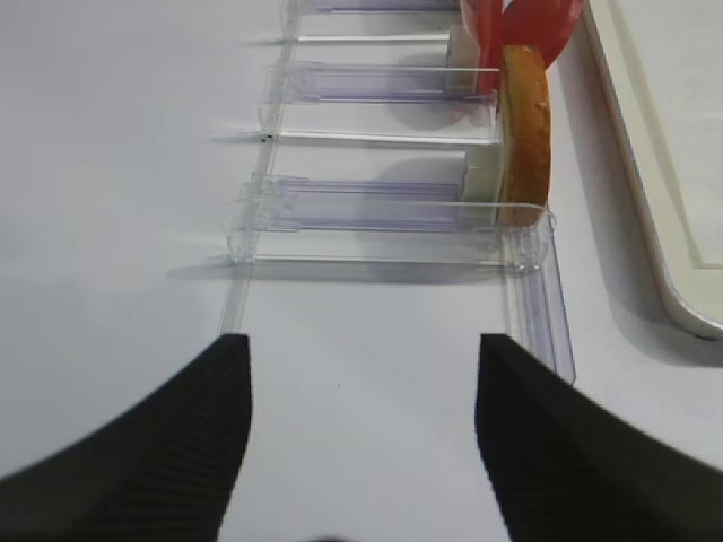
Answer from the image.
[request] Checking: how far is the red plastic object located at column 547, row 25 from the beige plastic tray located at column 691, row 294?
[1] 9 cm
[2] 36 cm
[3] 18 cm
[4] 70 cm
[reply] 3
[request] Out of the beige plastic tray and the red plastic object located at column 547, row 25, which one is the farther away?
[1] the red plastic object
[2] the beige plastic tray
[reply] 1
